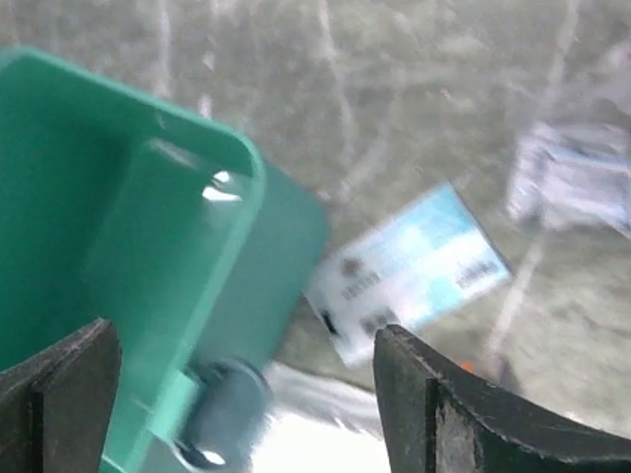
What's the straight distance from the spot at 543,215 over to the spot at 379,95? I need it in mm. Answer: 114 mm
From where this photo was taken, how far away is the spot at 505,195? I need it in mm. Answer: 321 mm
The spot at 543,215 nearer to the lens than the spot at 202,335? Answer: No
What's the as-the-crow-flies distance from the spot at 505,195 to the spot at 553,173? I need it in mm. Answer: 31 mm
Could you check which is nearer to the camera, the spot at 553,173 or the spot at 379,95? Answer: The spot at 553,173
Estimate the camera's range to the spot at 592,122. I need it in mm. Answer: 315 mm
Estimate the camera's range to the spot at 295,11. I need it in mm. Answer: 369 mm
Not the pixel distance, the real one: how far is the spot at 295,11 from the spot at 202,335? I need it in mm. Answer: 232 mm
